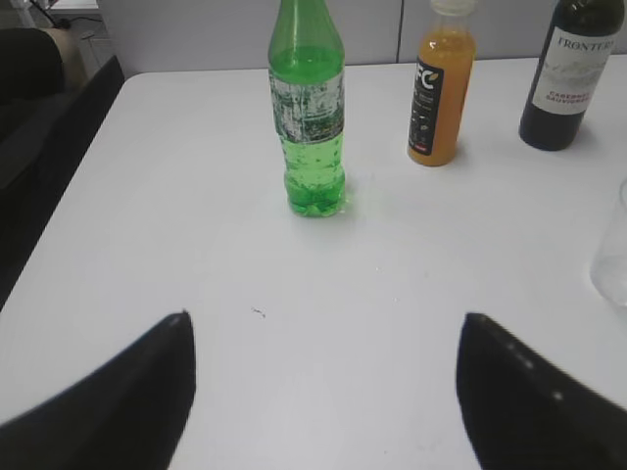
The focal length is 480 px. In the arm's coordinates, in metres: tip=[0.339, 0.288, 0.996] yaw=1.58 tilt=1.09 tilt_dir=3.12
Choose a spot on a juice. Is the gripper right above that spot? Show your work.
Juice: pixel (440, 82)
Going straight down, the gripper lands: below the picture
Error right in the picture ≈ 0.112 m
Error up in the picture ≈ 0.322 m
Picture right, in the arm's axes = (cos(yaw), sin(yaw)) = (cos(1.58), sin(1.58)) = (-0.009, 1.000)
Picture up, in the arm's axes = (-sin(yaw), cos(yaw)) = (-1.000, -0.009)
Move = error right × picture right + error up × picture up = 0.112 × (-0.009, 1.000) + 0.322 × (-1.000, -0.009) = (-0.323, 0.109) m
New position = tip + move = (0.339, 0.288) + (-0.323, 0.109) = (0.016, 0.397) m
Distance to move = √((-0.323)² + 0.109²) = 0.341 m
Lined up (within 0.02 m)? 0.341 ≥ 0.02, so no
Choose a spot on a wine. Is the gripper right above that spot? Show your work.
Wine: pixel (573, 73)
Going straight down, the gripper lands: below the picture
Error right in the picture ≈ 0.236 m
Error up in the picture ≈ 0.341 m
Picture right, in the arm's axes = (cos(yaw), sin(yaw)) = (cos(1.58), sin(1.58)) = (-0.009, 1.000)
Picture up, in the arm's axes = (-sin(yaw), cos(yaw)) = (-1.000, -0.009)
Move = error right × picture right + error up × picture up = 0.236 × (-0.009, 1.000) + 0.341 × (-1.000, -0.009) = (-0.343, 0.233) m
New position = tip + move = (0.339, 0.288) + (-0.343, 0.233) = (-0.004, 0.521) m
Distance to move = √((-0.343)² + 0.233²) = 0.415 m
Lined up (within 0.02 m)? 0.415 ≥ 0.02, so no
